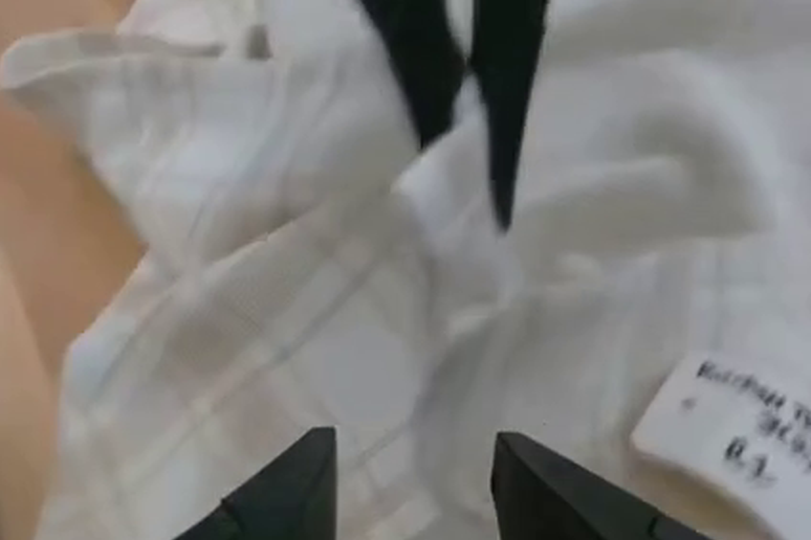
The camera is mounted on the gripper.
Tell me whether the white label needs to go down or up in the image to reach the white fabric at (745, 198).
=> up
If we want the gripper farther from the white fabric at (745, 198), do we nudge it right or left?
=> left
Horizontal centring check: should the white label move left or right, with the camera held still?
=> left
